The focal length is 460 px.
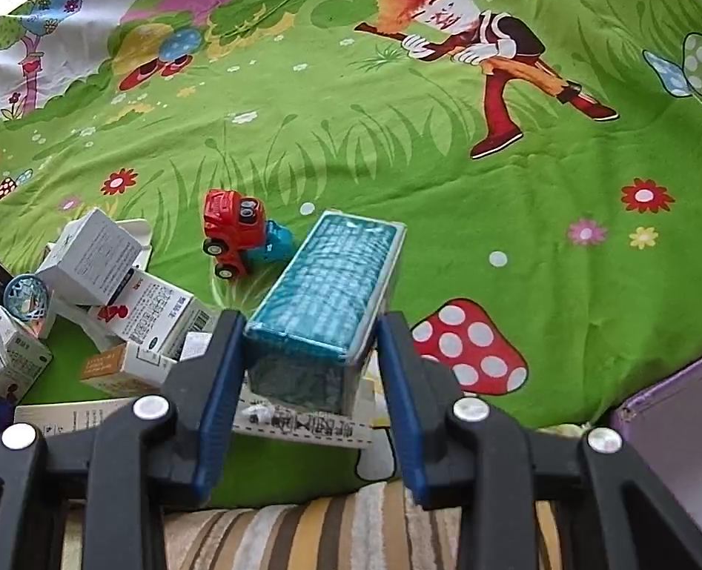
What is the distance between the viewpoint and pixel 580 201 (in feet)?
0.796

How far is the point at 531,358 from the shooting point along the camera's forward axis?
8.28 inches

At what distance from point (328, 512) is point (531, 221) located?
184mm

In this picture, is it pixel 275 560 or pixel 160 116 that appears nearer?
pixel 275 560

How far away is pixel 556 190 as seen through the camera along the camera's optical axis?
0.251 m

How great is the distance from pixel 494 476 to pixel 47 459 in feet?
0.255

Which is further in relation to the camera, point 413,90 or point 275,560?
point 413,90

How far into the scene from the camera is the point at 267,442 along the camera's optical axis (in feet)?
0.722

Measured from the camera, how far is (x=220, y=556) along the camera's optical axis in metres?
0.151

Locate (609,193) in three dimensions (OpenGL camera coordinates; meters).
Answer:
(0.157, 0.048, -0.240)

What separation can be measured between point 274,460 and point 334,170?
0.610 ft

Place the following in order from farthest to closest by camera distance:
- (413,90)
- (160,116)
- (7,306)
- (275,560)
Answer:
(160,116), (413,90), (7,306), (275,560)

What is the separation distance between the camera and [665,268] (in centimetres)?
20.5

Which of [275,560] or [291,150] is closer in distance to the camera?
[275,560]

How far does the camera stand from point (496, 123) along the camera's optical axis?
0.940 ft

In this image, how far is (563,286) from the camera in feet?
0.727

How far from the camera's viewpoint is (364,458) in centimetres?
20.7

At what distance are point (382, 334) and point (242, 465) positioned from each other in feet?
0.468

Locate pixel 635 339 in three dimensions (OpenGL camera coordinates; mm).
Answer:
(140, -33, -194)

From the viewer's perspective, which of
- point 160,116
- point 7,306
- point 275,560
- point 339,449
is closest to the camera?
point 275,560

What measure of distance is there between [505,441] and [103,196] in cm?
37.7

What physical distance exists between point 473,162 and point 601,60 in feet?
0.449

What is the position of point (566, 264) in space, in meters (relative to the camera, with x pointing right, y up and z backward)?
(0.116, 0.007, -0.227)
